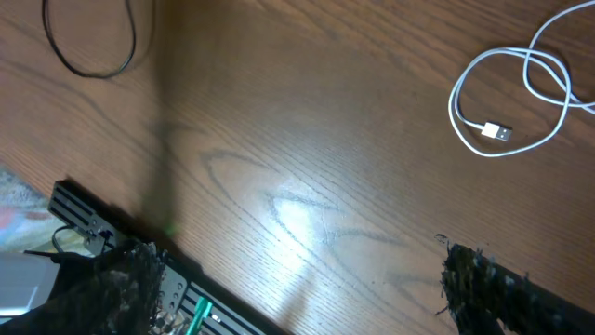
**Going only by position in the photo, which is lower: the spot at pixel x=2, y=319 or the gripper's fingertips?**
the spot at pixel x=2, y=319

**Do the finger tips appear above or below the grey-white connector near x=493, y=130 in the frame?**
below

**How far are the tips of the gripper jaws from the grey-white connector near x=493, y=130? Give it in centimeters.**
~31.7 cm

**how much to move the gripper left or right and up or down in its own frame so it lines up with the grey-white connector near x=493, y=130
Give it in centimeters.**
21.0 cm right, 2.7 cm down

